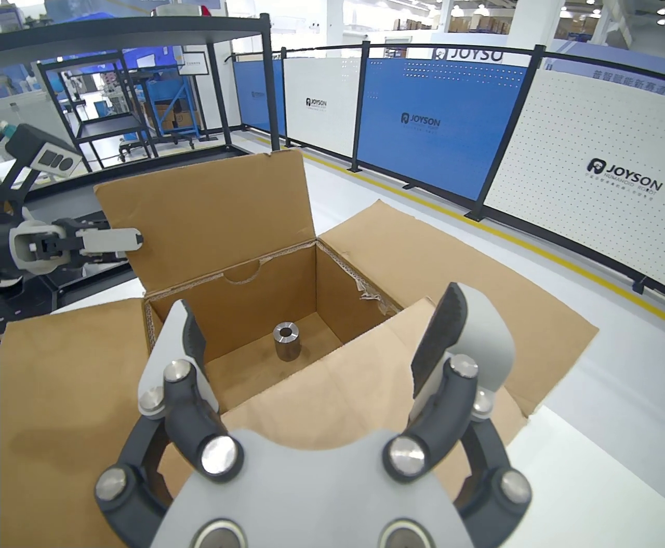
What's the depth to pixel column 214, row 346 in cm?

around 36.9 centimetres

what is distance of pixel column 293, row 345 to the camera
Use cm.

around 37.1 centimetres

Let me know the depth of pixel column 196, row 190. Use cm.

around 26.5 centimetres

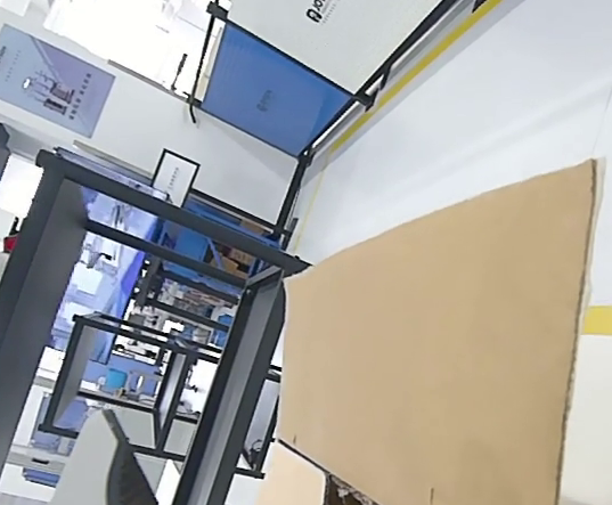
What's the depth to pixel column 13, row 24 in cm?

around 365.4 centimetres

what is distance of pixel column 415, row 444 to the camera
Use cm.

around 20.0 centimetres

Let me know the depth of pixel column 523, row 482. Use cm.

around 13.8 centimetres

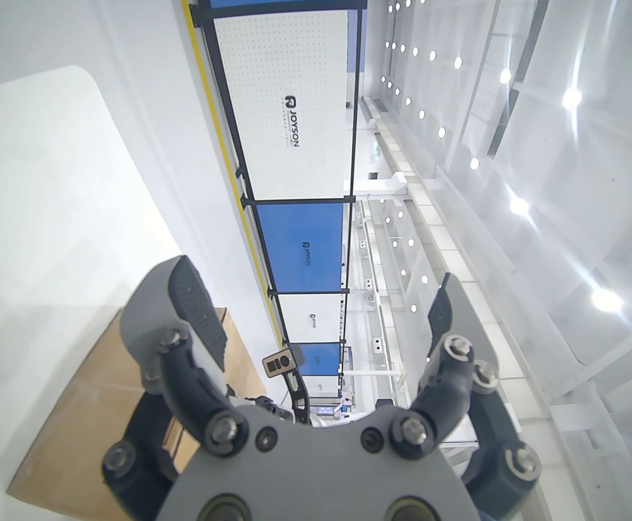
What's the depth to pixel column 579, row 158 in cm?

around 396.6 centimetres

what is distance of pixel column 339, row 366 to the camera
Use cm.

around 503.4 centimetres

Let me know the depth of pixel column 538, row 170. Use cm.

around 481.3 centimetres

